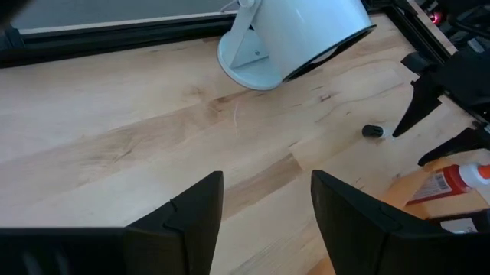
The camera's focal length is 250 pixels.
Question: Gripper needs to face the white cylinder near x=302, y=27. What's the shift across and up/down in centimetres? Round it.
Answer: 4 right, 8 up

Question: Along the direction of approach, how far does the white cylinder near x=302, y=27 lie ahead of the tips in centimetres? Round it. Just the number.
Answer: 15

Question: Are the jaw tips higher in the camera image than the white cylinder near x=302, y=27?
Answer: no

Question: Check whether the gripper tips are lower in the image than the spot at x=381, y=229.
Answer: no

